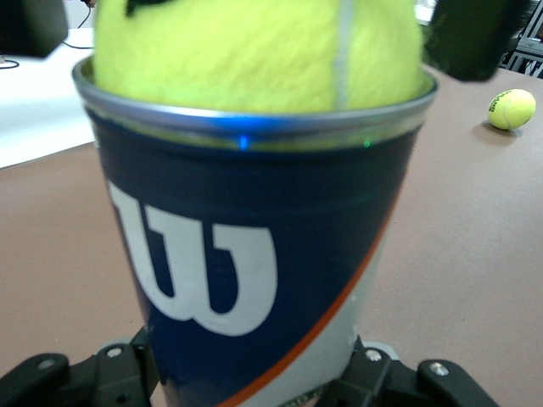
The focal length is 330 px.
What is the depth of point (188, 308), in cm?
7.6
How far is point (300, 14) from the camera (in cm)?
5.3
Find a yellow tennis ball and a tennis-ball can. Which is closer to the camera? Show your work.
Yellow tennis ball: at (512, 108), depth ≈ 56.0 cm
Tennis-ball can: at (253, 216), depth ≈ 6.2 cm
Compare the depths: 6.2 < 56.0
Closer to the camera: tennis-ball can
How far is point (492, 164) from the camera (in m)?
0.49
